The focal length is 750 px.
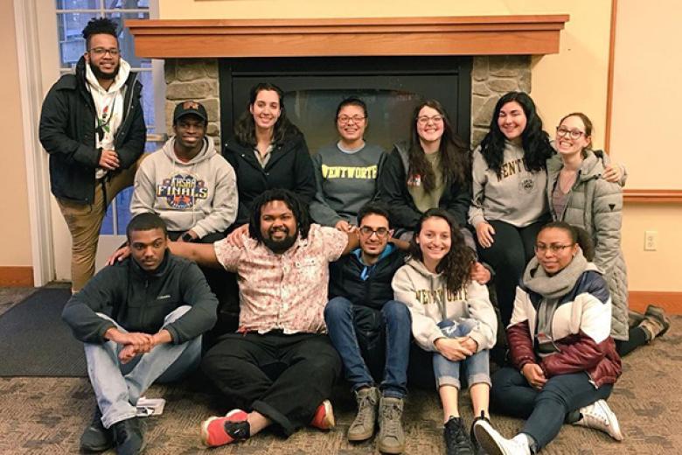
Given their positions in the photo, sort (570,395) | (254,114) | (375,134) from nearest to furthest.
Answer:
(570,395) < (254,114) < (375,134)

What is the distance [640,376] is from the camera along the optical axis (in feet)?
9.96

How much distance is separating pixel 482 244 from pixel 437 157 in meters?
0.44

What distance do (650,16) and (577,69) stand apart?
43 centimetres

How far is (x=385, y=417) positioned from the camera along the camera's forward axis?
8.23 feet

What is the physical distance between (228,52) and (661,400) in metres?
2.35

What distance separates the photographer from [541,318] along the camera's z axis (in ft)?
8.90

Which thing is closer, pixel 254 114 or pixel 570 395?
pixel 570 395

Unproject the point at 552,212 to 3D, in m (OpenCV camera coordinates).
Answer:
(0.90, -0.06, 3.18)

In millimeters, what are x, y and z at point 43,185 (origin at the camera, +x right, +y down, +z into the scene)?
(-1688, -240, 4254)

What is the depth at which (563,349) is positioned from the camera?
2627mm

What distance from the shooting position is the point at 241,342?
8.92 ft

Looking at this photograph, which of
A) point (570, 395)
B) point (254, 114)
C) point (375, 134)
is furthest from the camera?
point (375, 134)

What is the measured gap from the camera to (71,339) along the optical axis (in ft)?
11.3

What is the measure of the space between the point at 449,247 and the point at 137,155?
5.23 feet

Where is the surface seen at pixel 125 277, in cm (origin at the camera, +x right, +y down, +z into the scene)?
(-78, 18, 270)

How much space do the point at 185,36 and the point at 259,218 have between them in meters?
1.15

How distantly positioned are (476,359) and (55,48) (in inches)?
116

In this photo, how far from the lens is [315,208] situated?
10.8 ft

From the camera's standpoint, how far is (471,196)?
10.8 ft

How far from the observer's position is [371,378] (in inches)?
105

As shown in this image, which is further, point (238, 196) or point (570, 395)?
point (238, 196)

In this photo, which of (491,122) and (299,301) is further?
(491,122)
